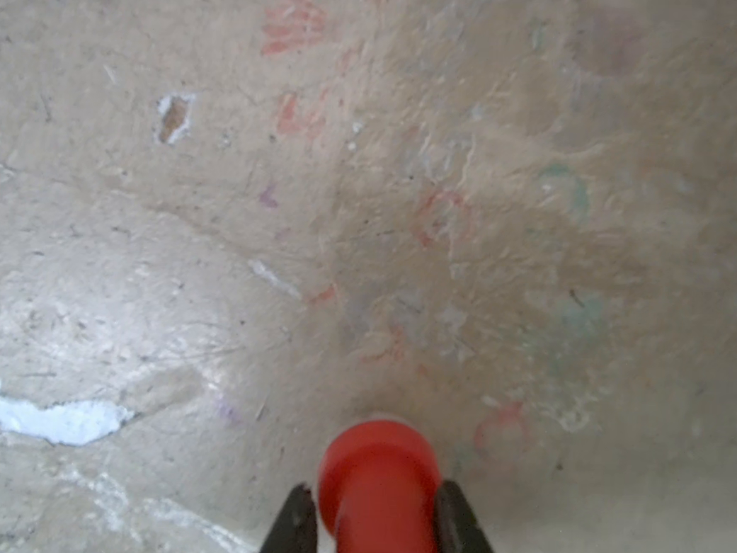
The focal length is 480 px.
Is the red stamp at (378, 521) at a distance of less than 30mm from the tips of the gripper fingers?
Yes.
